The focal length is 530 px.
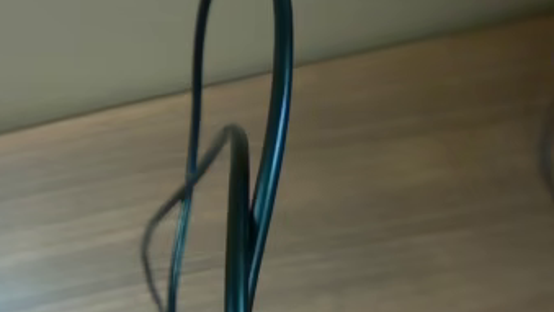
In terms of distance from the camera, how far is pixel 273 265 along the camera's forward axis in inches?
22.09

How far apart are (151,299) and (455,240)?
32.6 centimetres

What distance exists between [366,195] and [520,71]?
259 mm

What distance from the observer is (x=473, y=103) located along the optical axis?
25.83 inches

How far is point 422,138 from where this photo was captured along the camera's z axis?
0.634 metres

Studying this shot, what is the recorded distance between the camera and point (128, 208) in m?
0.595

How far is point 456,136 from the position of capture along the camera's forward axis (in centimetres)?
63.5

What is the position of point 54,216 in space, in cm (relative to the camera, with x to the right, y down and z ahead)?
(-25.7, 7.0, 59.0)

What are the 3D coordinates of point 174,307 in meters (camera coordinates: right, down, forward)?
(-0.107, 0.157, 0.535)

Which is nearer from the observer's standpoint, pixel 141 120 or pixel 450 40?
pixel 141 120

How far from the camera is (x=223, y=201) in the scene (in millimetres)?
597

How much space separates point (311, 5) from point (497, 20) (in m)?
0.267

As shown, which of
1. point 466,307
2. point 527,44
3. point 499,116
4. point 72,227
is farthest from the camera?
point 527,44

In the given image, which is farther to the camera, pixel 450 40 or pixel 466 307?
pixel 450 40

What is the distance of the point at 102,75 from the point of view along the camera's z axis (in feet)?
2.044

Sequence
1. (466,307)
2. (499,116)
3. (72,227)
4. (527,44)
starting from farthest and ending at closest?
1. (527,44)
2. (499,116)
3. (72,227)
4. (466,307)

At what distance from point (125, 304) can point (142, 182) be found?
0.144 m

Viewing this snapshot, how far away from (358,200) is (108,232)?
0.282 meters

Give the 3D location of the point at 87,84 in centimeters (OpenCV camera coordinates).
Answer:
(-23.1, -8.7, 63.0)

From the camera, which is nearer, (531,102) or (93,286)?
(93,286)

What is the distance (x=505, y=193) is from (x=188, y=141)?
362mm

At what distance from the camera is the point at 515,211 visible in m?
0.588

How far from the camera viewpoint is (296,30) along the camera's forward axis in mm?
645
